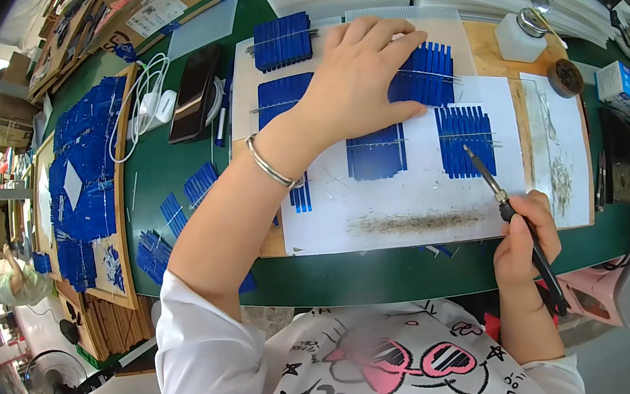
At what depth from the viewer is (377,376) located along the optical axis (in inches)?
8.23

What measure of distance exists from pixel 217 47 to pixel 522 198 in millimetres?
456

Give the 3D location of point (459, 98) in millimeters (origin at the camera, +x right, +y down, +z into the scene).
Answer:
(161, -116, 260)

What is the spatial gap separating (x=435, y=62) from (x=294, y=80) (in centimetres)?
16.3

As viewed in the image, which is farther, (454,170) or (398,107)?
(454,170)

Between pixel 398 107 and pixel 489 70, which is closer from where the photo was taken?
pixel 398 107

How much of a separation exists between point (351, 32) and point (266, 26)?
15.8 centimetres

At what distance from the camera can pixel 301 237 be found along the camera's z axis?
0.310 meters

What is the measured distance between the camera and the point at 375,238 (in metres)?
0.290

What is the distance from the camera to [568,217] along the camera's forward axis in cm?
22.6

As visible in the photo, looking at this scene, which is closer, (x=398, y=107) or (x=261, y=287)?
(x=398, y=107)

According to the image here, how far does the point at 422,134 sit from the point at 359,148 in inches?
2.88

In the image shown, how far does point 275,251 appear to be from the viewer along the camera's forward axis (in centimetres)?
32.0

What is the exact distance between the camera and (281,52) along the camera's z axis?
298 millimetres

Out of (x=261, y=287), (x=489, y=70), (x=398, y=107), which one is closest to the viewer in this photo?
(x=398, y=107)

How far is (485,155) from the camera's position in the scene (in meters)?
0.256

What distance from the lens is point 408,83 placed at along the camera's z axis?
246 mm

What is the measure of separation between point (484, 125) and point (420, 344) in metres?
0.261

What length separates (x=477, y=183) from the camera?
0.259 m

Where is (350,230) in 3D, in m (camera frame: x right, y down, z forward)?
(0.039, 0.038, 0.296)

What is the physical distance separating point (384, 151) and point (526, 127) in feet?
0.612

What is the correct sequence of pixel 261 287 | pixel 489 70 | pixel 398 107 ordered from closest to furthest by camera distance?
1. pixel 398 107
2. pixel 489 70
3. pixel 261 287

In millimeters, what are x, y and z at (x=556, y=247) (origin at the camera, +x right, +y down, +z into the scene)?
(232, 48, 177)
